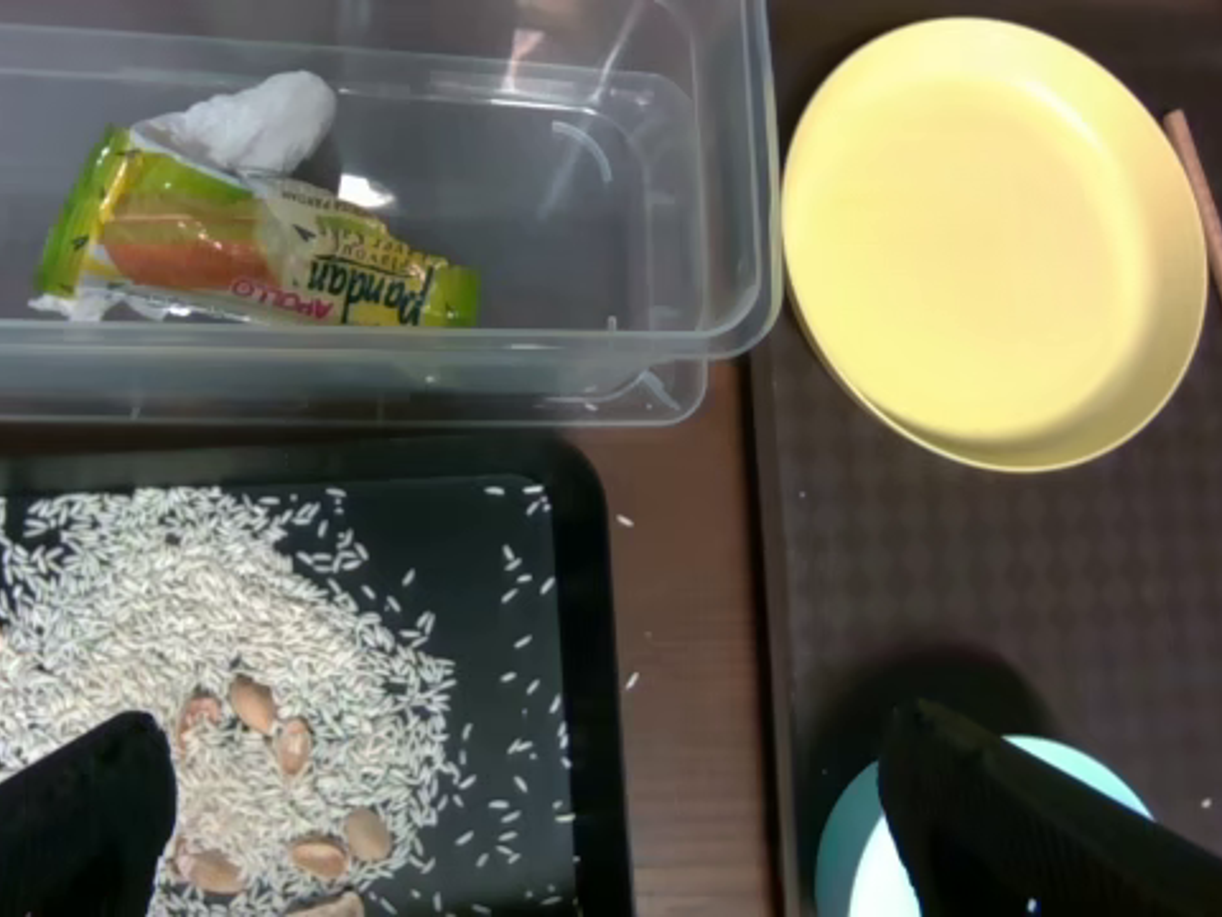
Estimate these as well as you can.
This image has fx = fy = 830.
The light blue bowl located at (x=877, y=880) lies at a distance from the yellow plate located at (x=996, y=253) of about 25.2 cm.
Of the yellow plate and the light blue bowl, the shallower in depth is the light blue bowl.
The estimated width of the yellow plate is 18.6 cm.
